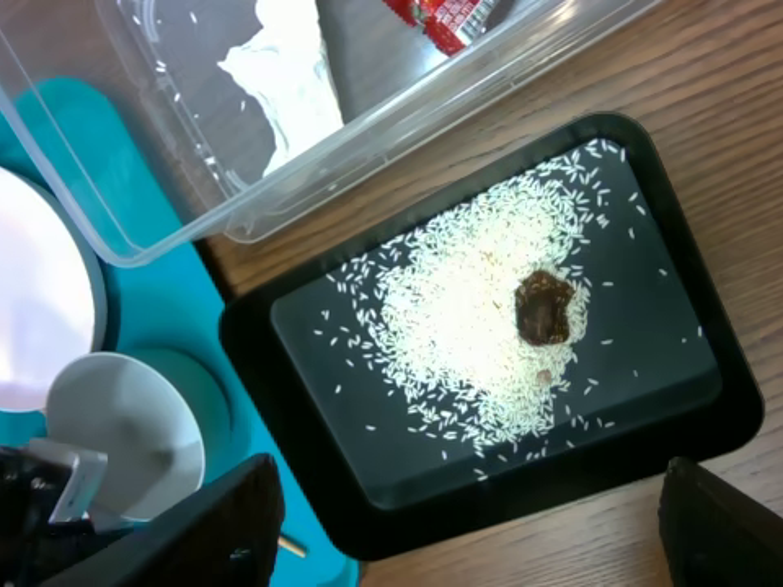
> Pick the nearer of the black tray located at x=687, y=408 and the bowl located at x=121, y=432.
The black tray.
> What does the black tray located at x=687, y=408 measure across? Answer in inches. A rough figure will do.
~8 in.
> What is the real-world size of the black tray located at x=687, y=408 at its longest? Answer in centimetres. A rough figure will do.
~28 cm.
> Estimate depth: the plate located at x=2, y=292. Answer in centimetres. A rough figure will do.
~40 cm.
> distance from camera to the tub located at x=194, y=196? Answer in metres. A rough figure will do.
~0.34 m.
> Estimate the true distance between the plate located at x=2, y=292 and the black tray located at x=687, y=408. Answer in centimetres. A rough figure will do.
~50 cm.
